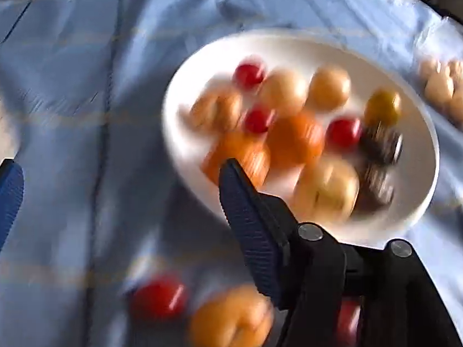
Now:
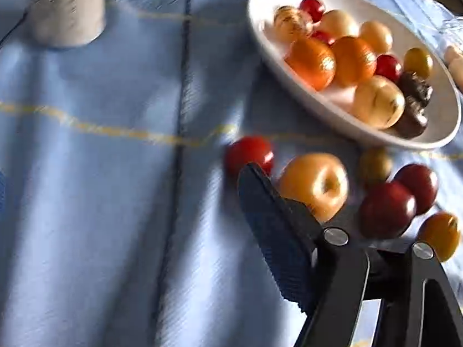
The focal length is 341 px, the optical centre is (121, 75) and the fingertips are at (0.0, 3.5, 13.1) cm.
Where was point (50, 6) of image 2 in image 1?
out of view
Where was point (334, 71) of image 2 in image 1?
[267, 168]
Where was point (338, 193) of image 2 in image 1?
[253, 339]
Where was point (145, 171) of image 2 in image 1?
[54, 321]
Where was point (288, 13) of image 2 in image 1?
[215, 96]
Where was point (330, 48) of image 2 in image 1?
[264, 137]
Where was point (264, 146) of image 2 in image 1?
[172, 291]
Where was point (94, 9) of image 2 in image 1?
out of view
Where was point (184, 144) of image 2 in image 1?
[93, 286]
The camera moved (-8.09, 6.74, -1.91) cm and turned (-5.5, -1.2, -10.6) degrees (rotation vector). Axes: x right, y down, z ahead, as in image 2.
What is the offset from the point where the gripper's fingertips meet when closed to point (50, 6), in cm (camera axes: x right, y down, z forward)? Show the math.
Match in image 1: out of view, so can't triangulate
Depth by eye: about 26.6 cm
Right of the camera: about -5.7 cm
Down from the camera: about -5.5 cm
From the fingertips = (right, down, depth) - fingertips = (-5.7, -5.5, 26.6) - (0.0, 3.5, 13.1) = (-5.7, -9.0, 13.5) cm
Would closing now pinch that exact spot? no
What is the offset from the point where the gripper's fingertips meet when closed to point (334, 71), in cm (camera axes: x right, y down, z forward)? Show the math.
Match in image 1: (267, 168)
Lens distortion: too large to triangulate
Depth by eye: about 24.2 cm
Right of the camera: about 17.5 cm
Down from the camera: about -0.4 cm
From the fingertips = (right, down, depth) - fingertips = (17.5, -0.4, 24.2) - (0.0, 3.5, 13.1) = (17.5, -3.9, 11.1) cm
Would closing now pinch that exact spot? no
